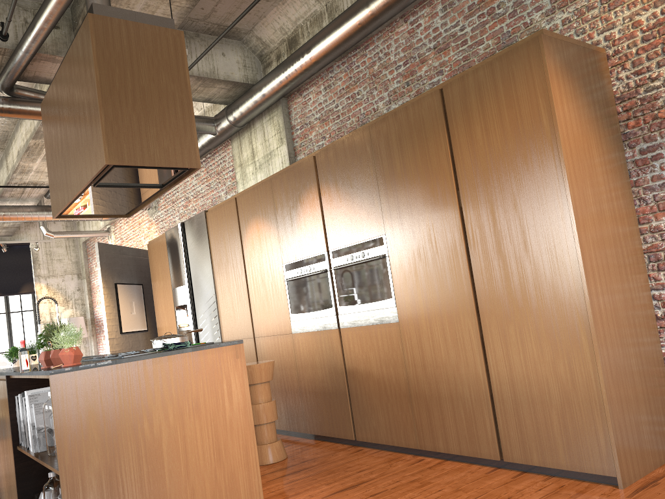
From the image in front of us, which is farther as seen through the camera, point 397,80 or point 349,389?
point 397,80

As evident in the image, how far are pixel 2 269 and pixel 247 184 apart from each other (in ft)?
33.3

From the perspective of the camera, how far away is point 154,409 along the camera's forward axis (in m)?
3.60

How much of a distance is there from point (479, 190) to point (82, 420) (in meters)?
3.11

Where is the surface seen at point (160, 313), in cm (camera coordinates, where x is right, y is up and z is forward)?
(-289, -76, 969)

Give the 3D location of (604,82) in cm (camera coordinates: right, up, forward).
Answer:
(203, 138, 428)

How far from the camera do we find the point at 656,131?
4.16 metres

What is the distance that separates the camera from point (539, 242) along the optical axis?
3954mm

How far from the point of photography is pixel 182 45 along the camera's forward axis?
4.17 m

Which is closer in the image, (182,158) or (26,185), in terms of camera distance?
(182,158)

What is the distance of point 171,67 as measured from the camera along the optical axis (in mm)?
4088

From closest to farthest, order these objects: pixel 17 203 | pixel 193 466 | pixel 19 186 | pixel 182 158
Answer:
pixel 193 466
pixel 182 158
pixel 19 186
pixel 17 203

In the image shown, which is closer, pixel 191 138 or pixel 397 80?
pixel 191 138

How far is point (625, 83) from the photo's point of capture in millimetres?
4319

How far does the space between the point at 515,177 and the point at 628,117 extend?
1.06 metres

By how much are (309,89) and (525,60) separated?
13.1 ft

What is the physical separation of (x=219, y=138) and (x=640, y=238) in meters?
6.19

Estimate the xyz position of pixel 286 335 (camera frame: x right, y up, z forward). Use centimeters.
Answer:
(-53, -78, 662)

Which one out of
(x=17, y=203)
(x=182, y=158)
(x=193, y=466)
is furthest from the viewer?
(x=17, y=203)

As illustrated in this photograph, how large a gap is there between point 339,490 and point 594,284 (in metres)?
2.39

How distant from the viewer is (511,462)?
14.0ft

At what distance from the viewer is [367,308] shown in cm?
544

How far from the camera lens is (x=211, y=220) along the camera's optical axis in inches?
313
